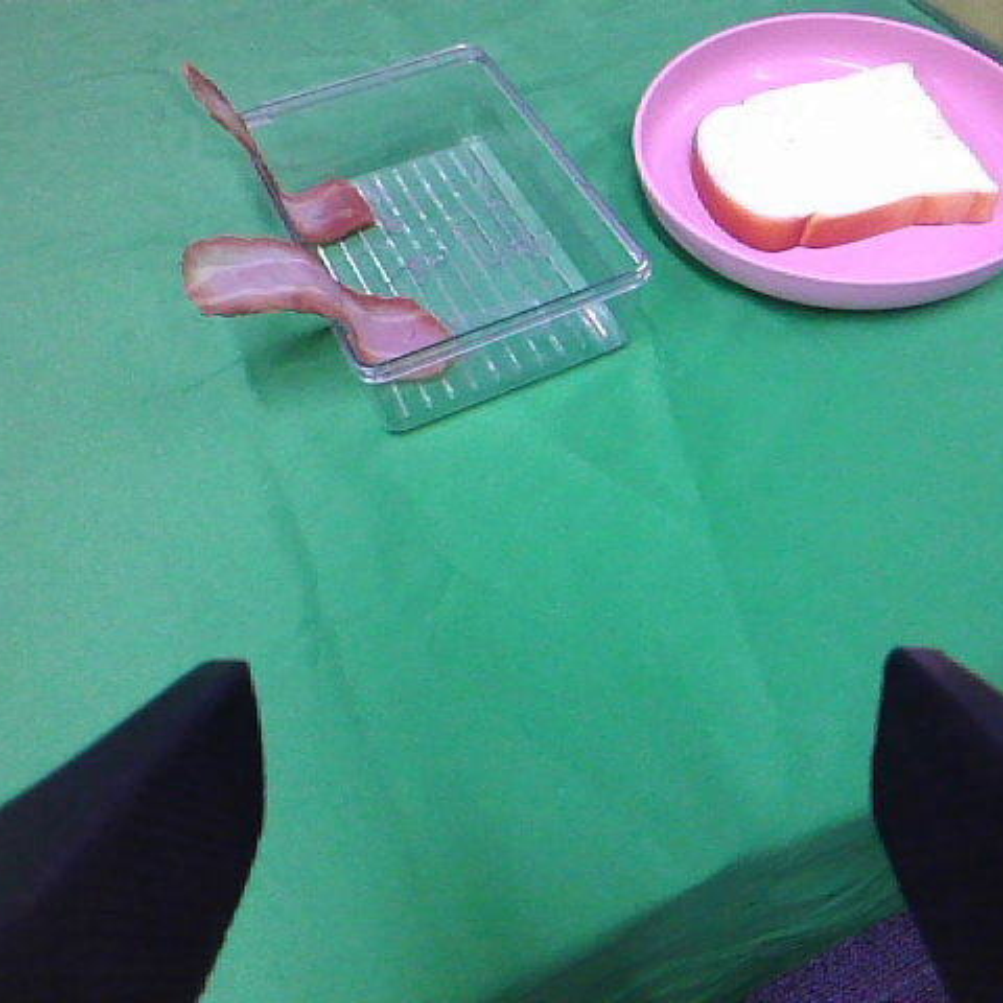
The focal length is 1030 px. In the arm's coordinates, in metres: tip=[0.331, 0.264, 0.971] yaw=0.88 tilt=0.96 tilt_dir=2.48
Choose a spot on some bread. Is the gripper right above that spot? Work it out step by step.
Bread: pixel (849, 157)
Where the gripper would land: (574, 996)
Gap right in the picture: about 0.137 m
Gap up in the picture: about 0.365 m
Picture right, in the arm's axes = (cos(yaw), sin(yaw)) = (cos(0.88), sin(0.88)) = (0.637, 0.771)
Picture up, in the arm's axes = (-sin(yaw), cos(yaw)) = (-0.771, 0.637)
Move = gap right * picture right + gap up * picture up = 0.137 * (0.637, 0.771) + 0.365 * (-0.771, 0.637) = (-0.194, 0.338) m
Target = tip + move = (0.331, 0.264) + (-0.194, 0.338) = (0.137, 0.602) m
Length of the move = sqrt((-0.194)^2 + 0.338^2) = 0.390 m
Lined up (within 0.02 m)? 0.390 >= 0.02, so no
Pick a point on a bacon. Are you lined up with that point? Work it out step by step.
Bacon: pixel (329, 210)
Where the gripper would land: (574, 996)
Gap right in the picture: about -0.122 m
Gap up in the picture: about 0.357 m
Picture right, in the arm's axes = (cos(yaw), sin(yaw)) = (cos(0.88), sin(0.88)) = (0.637, 0.771)
Picture up, in the arm's axes = (-sin(yaw), cos(yaw)) = (-0.771, 0.637)
Move = gap right * picture right + gap up * picture up = -0.122 * (0.637, 0.771) + 0.357 * (-0.771, 0.637) = (-0.353, 0.133) m
Target = tip + move = (0.331, 0.264) + (-0.353, 0.133) = (-0.022, 0.397) m
Length of the move = sqrt((-0.353)^2 + 0.133^2) = 0.377 m
Lined up (within 0.02 m)? 0.377 >= 0.02, so no
